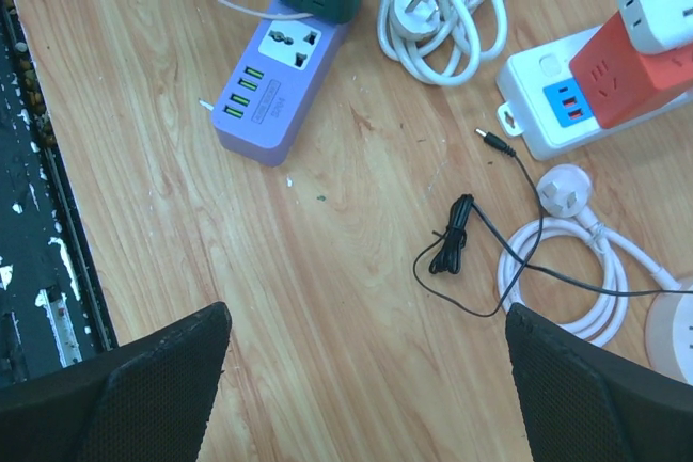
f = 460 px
Question: Is the strip of image to the left of the white plug at 666,24 narrower than the strip to its right?
Answer: no

Question: Would at least one of these be false in the camera view: 'the round white socket at 692,346 is left of the gripper', 'the gripper is right of the round white socket at 692,346'?
Answer: yes

Question: Would the white plug at 666,24 have a bigger row number than the round white socket at 692,346 in an image array where row 0 is the top?
Answer: no

Question: If you read the image row by row starting at the bottom edge, which of the white plug at 666,24 or the round white socket at 692,346 comes up first?
Answer: the round white socket

